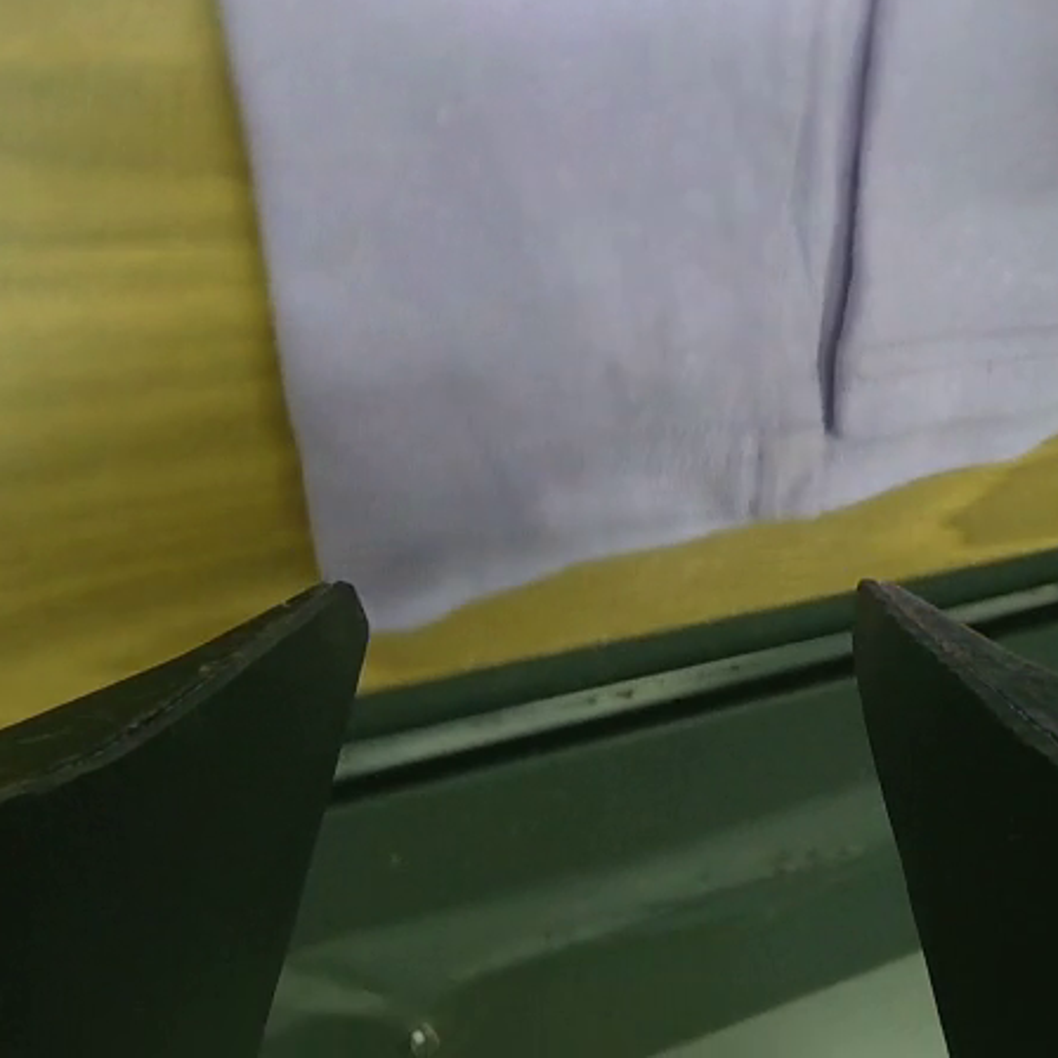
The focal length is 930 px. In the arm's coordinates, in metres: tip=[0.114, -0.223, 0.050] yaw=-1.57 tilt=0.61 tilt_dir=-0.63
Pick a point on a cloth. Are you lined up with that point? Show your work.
Cloth: pixel (674, 232)
Going straight down, the gripper lands at: (533, 512)
Offset right in the image: about 0.029 m
Offset up in the image: about 0.052 m
Image right, in the arm's axes = (cos(yaw), sin(yaw)) = (cos(-1.57), sin(-1.57)) = (0.001, -1.000)
Image up, in the arm's axes = (-sin(yaw), cos(yaw)) = (1.000, 0.001)
Move = offset right * image right + offset up * image up = 0.029 * (0.001, -1.000) + 0.052 * (1.000, 0.001) = (0.052, -0.029) m
New position = tip + move = (0.114, -0.223) + (0.052, -0.029) = (0.166, -0.252) m
Distance to move = sqrt(0.052^2 + (-0.029)^2) = 0.060 m
Lined up (within 0.02 m)? 0.060 >= 0.02, so no
